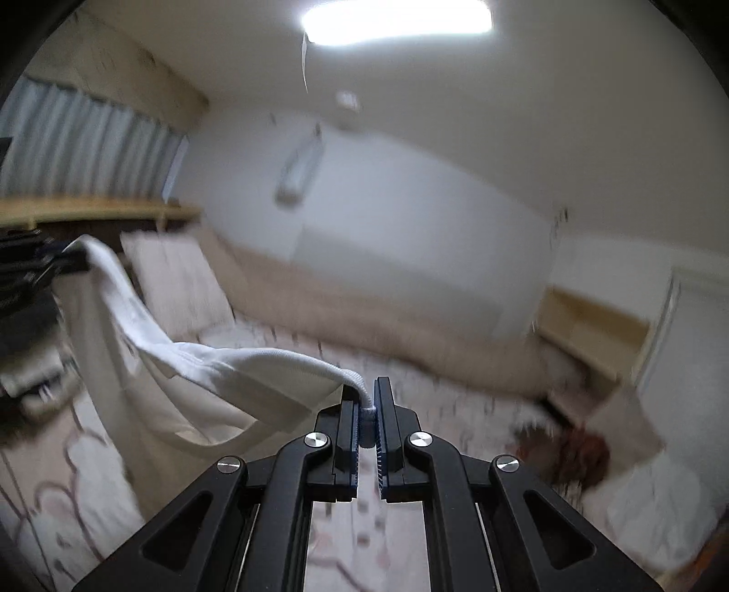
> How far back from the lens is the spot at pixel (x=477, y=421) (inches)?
I'd estimate 37.1in.
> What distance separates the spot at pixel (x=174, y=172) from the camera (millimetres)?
Approximately 1154mm.
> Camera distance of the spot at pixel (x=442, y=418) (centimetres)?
Roughly 89.4cm from the viewpoint.
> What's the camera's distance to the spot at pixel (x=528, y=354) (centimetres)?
Somewhere near 133.0cm.
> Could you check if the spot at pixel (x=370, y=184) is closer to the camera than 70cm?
No.
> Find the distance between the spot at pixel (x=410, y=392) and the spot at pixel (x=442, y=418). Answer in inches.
Close to 6.5in.
